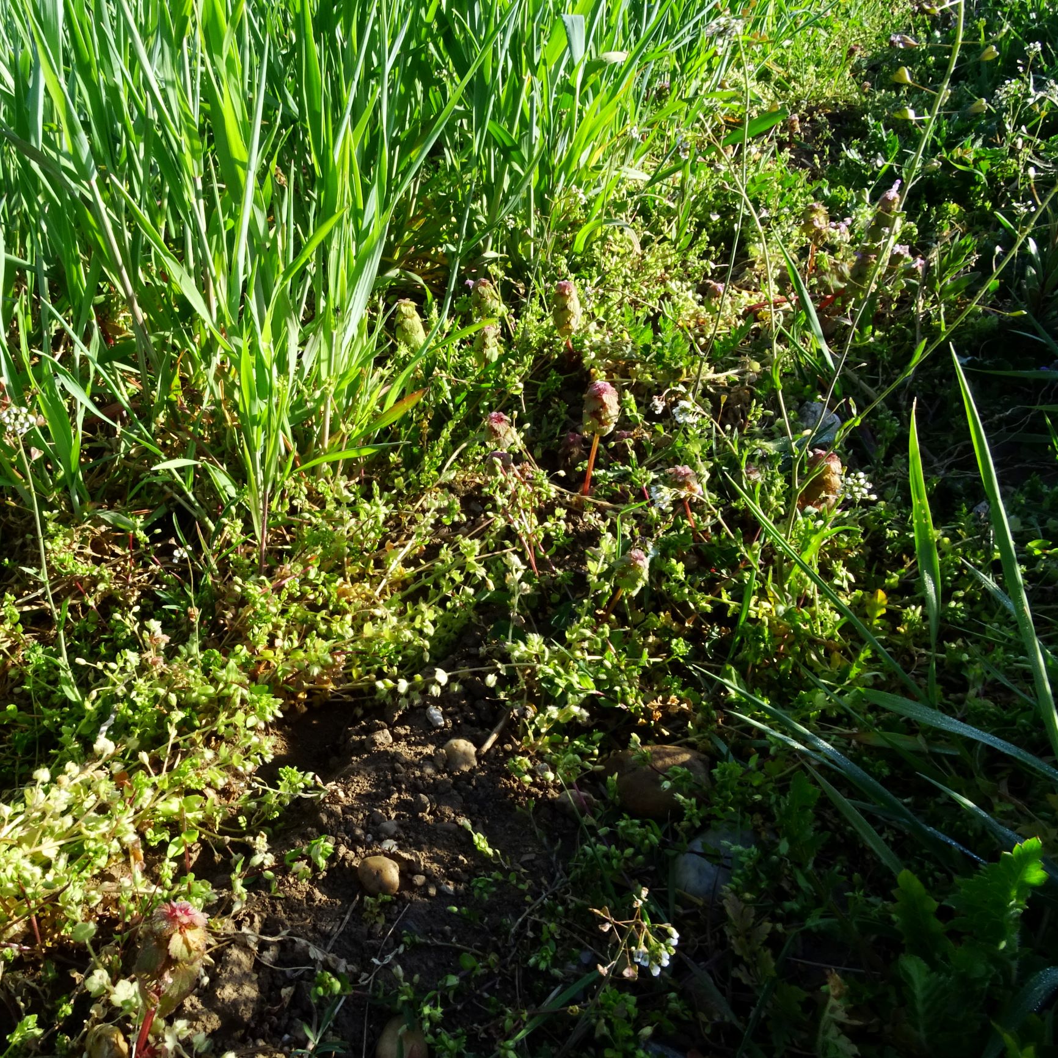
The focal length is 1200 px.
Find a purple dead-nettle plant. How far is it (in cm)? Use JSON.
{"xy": [517, 495], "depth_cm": 95.3}
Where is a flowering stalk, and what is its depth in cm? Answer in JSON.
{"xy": [597, 422], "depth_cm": 93.7}
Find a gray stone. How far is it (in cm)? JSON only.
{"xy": [708, 864], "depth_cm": 73.5}
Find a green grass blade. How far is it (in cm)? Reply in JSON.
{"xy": [925, 545], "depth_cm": 77.0}
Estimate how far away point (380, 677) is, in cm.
87.2
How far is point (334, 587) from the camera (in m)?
0.879
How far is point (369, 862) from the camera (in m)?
0.738
